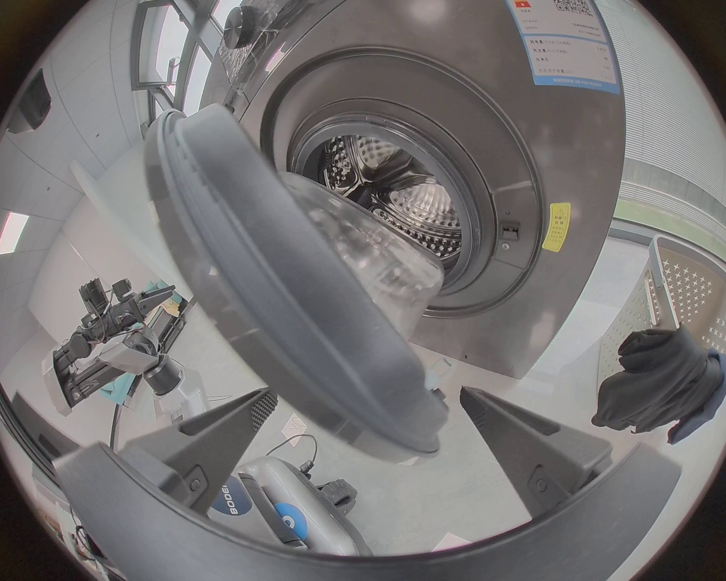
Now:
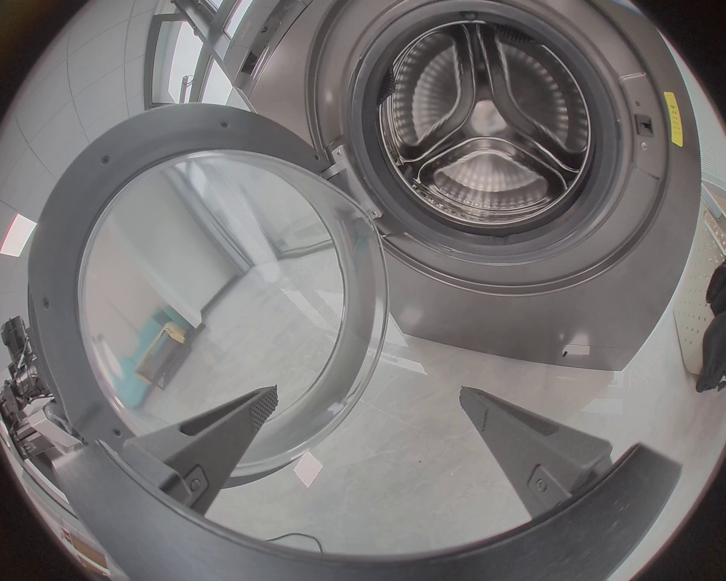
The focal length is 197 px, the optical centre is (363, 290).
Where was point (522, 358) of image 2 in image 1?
[440, 352]
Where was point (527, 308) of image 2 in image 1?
[429, 323]
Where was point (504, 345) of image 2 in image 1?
[424, 341]
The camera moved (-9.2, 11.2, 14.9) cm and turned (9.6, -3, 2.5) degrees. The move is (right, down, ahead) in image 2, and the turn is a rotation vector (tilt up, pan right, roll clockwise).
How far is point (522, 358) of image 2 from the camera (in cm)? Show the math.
Match in image 1: (440, 352)
Lens distortion: too large to triangulate
Depth ~ 36.4 cm
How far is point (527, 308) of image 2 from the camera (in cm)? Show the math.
Match in image 1: (429, 323)
Lens distortion: too large to triangulate
Depth ~ 27.0 cm
